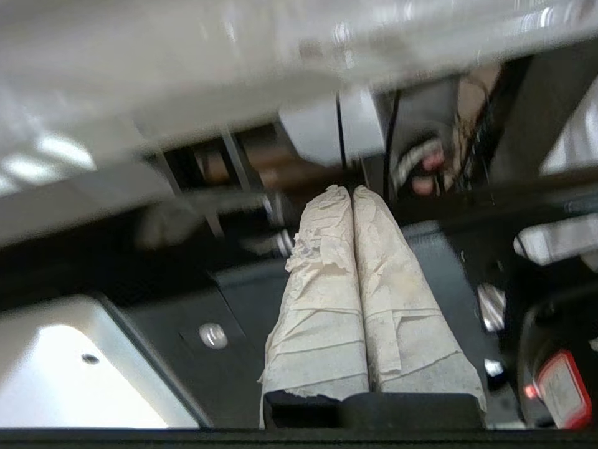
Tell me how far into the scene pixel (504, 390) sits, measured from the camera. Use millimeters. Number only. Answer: 212
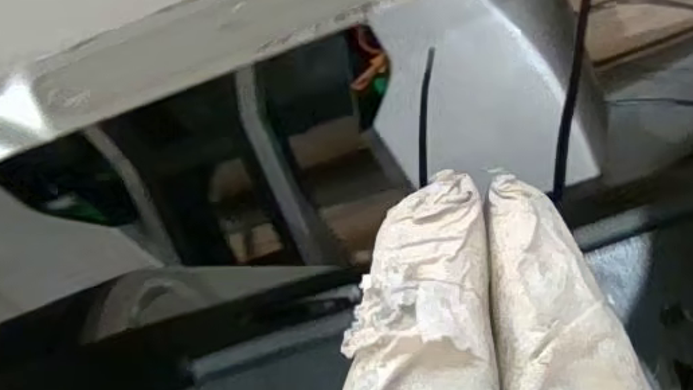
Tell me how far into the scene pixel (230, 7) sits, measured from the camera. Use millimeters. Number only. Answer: 166
